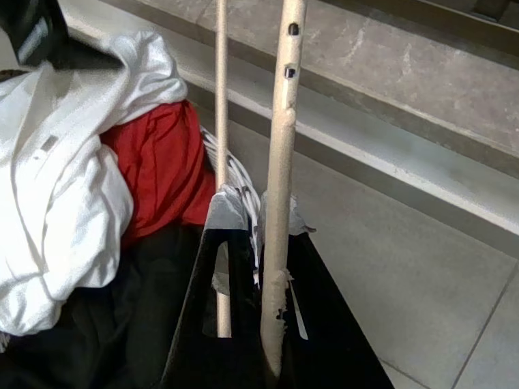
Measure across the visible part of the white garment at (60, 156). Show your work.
Real span ≈ 19.6 cm
Edge pixels: (24, 75), (114, 274)
Span in the image = √((114 - 24)² + (274 - 75)²) = 218 px
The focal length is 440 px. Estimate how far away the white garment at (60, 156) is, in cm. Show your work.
Depth = focal length × real span / span in the image = 440 × 19.6 / 218 = 39.6 cm
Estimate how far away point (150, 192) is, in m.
0.42
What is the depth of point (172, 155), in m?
0.43
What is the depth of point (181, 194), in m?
0.45
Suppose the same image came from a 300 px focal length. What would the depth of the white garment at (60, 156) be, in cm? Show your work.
Depth = focal length × real span / span in the image = 300 × 19.6 / 218 = 27.0 cm
